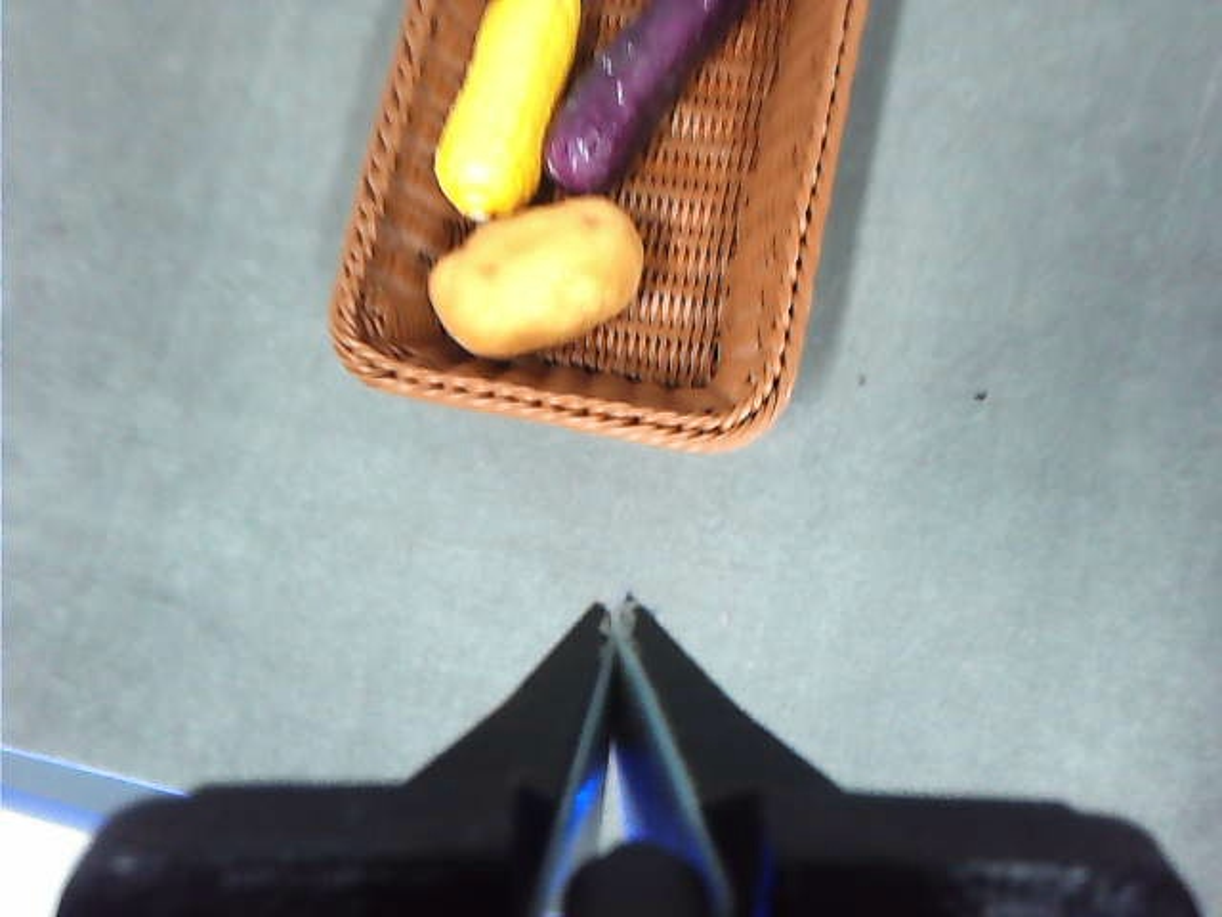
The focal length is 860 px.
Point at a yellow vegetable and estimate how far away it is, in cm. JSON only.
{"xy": [506, 100], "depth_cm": 37.6}
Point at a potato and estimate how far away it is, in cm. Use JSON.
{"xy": [535, 279], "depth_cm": 34.9}
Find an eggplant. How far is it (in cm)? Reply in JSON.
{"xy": [629, 86], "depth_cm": 37.3}
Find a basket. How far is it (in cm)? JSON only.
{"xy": [697, 258], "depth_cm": 40.6}
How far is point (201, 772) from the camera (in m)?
0.40
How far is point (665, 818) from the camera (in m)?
0.09
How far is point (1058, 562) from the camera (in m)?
0.39
